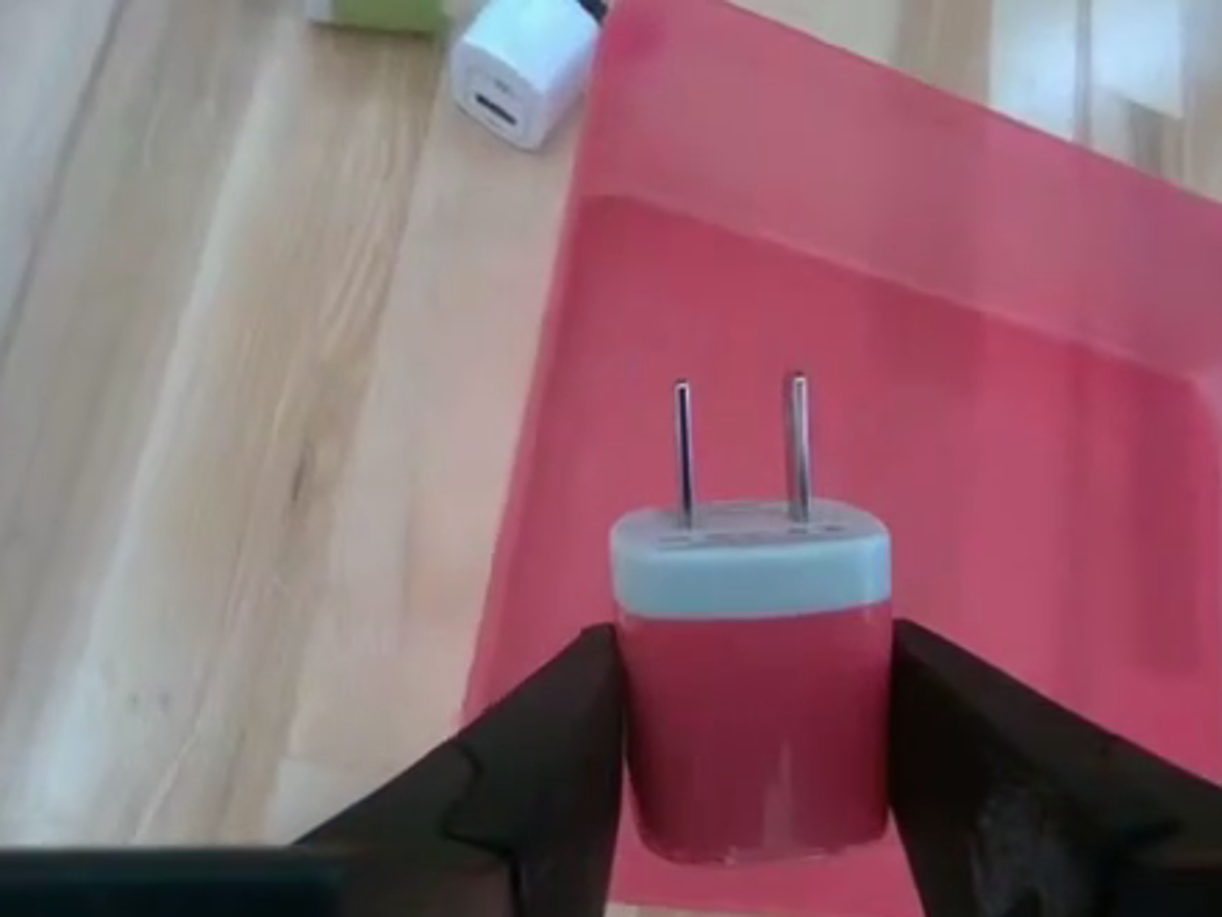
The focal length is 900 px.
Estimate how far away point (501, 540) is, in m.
0.227
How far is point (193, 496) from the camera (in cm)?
20.5
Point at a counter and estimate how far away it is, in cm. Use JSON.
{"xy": [143, 418], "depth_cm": 20.5}
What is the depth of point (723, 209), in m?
0.256
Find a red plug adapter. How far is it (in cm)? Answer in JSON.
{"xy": [751, 668], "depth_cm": 8.8}
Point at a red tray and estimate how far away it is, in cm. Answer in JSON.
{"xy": [1115, 476], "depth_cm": 29.7}
